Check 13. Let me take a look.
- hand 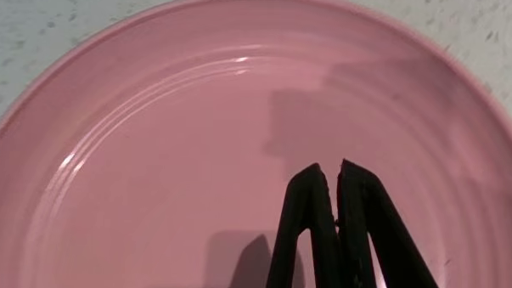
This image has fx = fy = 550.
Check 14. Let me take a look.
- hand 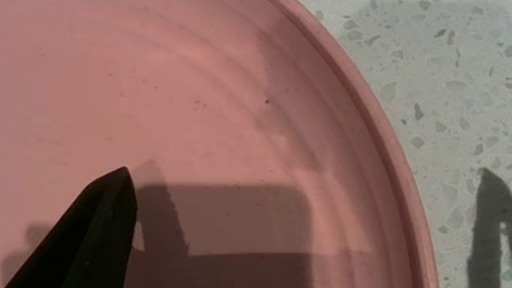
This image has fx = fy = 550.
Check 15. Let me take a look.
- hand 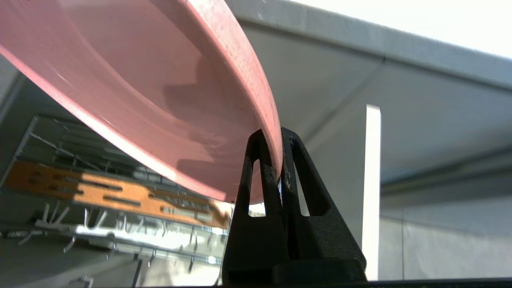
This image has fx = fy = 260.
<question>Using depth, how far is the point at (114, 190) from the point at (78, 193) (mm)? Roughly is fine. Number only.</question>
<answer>55</answer>
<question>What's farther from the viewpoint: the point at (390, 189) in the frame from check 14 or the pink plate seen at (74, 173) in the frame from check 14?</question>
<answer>pink plate seen at (74, 173) in the frame from check 14</answer>
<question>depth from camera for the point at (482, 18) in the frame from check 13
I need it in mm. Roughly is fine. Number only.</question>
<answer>226</answer>
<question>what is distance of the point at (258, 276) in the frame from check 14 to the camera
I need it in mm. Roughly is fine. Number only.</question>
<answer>127</answer>
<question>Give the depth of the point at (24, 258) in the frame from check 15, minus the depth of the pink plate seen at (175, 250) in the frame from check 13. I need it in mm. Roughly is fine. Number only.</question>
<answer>227</answer>
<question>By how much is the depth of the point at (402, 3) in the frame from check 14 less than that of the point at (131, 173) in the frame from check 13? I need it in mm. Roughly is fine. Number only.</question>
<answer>58</answer>
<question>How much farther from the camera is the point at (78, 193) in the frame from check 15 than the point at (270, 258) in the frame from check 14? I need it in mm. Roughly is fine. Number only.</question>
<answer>294</answer>
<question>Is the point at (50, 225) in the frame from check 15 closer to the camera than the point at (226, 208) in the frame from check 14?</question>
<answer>no</answer>
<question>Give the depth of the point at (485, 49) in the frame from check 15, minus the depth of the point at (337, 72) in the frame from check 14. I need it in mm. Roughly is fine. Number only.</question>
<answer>145</answer>
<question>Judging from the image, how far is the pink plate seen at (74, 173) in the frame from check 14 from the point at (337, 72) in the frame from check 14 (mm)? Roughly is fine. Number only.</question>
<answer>68</answer>
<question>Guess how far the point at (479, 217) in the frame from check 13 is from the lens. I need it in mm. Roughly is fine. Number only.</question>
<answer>186</answer>
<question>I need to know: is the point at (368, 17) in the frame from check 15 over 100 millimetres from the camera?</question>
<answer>yes</answer>
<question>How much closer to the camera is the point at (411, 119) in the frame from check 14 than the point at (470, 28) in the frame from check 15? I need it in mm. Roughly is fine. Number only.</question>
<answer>127</answer>
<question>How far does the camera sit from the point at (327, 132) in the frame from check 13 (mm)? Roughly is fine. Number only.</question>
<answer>207</answer>
